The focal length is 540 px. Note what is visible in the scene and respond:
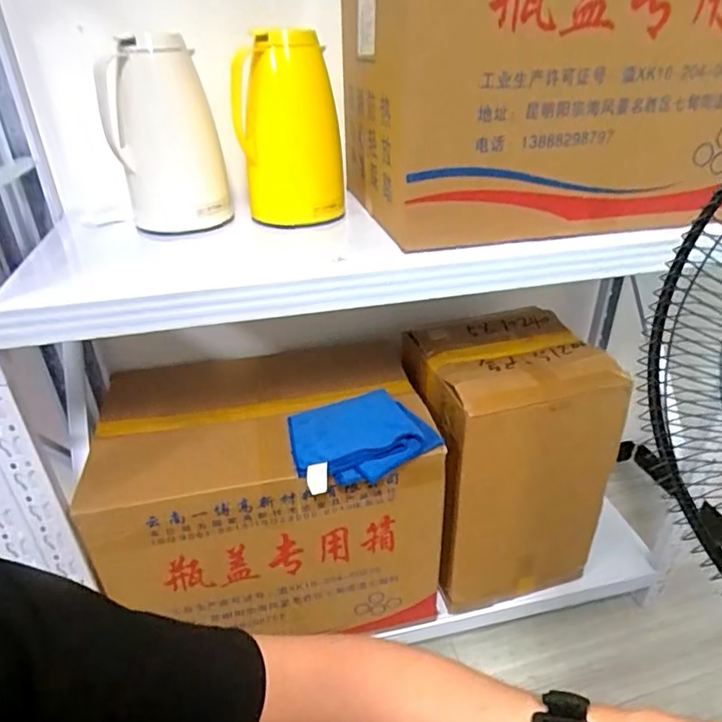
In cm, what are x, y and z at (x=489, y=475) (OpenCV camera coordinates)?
(22.8, 20.4, 96.4)

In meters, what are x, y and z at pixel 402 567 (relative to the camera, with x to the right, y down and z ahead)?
(0.077, 0.387, 1.016)

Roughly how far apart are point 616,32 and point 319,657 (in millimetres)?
716

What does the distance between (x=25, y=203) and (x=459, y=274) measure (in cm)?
74.9

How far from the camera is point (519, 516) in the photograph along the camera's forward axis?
104.3 centimetres

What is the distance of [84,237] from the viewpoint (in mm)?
945

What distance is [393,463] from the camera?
83.8 centimetres

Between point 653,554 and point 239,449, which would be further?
point 653,554

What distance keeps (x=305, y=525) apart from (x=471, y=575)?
393mm

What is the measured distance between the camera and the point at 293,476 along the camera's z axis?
850 millimetres

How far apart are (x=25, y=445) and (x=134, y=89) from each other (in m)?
0.560

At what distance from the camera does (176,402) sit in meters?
1.182

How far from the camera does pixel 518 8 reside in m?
0.600

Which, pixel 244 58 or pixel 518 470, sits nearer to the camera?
pixel 244 58

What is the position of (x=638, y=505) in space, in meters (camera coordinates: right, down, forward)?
(0.807, 0.419, 1.571)

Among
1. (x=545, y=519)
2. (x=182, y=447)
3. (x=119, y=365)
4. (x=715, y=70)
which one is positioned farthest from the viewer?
(x=119, y=365)

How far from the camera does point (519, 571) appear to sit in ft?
3.638

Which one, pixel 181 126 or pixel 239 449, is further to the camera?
pixel 239 449

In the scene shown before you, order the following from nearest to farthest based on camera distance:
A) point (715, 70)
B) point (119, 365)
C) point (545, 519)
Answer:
point (715, 70)
point (545, 519)
point (119, 365)

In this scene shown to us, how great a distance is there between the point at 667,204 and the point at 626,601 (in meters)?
1.056

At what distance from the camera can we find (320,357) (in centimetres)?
121.7

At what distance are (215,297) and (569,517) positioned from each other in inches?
31.60

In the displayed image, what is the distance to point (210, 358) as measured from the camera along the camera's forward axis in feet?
3.941
